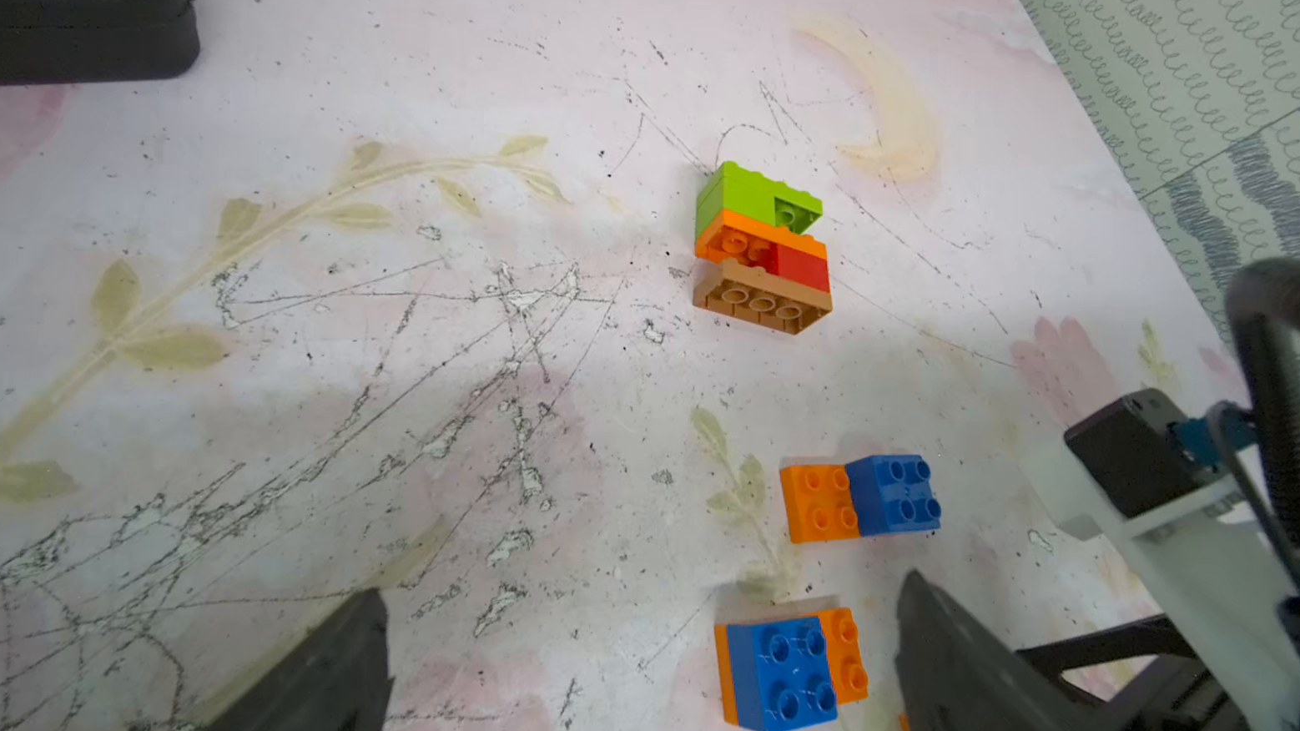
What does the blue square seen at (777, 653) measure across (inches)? 1.4
